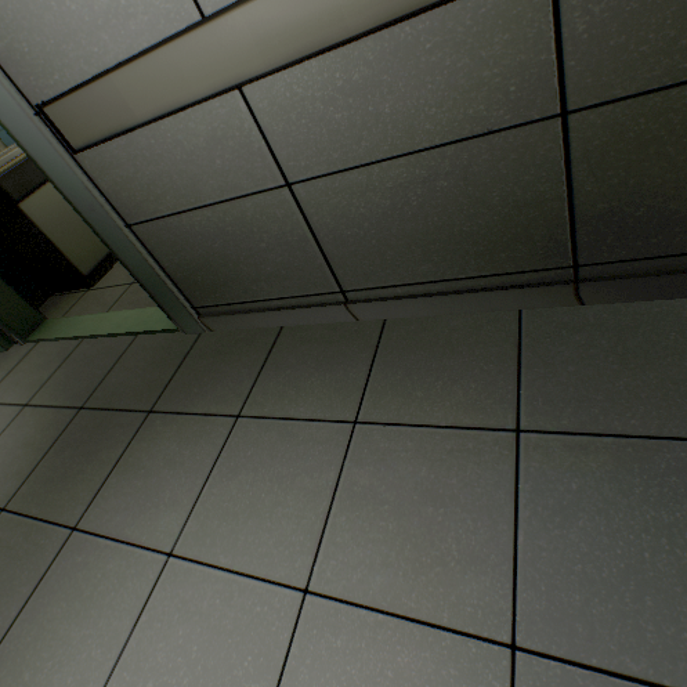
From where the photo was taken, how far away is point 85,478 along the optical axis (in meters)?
1.82

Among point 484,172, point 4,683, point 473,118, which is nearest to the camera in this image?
point 473,118

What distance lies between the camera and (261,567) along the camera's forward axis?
50.7 inches

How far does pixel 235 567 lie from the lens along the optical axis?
4.33 feet

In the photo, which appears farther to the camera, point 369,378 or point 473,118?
point 369,378

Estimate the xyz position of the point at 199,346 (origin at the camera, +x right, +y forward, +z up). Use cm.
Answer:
(-71, 216, -1)

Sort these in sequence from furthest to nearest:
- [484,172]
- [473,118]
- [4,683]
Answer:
[4,683]
[484,172]
[473,118]

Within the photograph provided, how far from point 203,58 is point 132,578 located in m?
1.55

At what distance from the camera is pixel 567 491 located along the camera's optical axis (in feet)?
3.68

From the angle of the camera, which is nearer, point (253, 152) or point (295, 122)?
point (295, 122)

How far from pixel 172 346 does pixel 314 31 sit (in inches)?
65.7

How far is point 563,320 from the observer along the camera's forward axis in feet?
4.78

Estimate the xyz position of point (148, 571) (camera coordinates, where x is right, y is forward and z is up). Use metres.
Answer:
(-0.61, 1.42, -0.70)

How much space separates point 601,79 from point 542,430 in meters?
0.88

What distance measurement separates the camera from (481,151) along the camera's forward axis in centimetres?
118

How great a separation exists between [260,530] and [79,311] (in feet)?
7.95

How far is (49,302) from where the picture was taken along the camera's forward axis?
3.38 meters

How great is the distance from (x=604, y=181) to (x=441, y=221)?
0.44m

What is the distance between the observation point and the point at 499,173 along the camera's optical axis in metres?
1.21

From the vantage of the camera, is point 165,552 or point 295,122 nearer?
point 295,122

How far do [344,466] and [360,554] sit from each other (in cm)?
26

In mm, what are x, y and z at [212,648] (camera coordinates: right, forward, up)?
(-339, 1194, -776)

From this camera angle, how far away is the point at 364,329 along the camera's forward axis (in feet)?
5.86
